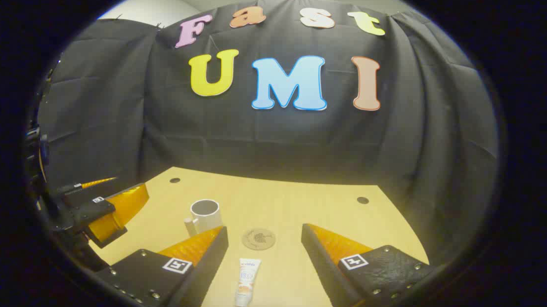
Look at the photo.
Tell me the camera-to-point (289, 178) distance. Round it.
about 76 cm

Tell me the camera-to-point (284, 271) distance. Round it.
about 25 cm

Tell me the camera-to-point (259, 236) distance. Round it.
about 36 cm

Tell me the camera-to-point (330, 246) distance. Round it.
about 9 cm

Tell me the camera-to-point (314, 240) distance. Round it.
about 11 cm

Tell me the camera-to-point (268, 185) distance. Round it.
about 64 cm

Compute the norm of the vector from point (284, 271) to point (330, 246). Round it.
about 26 cm

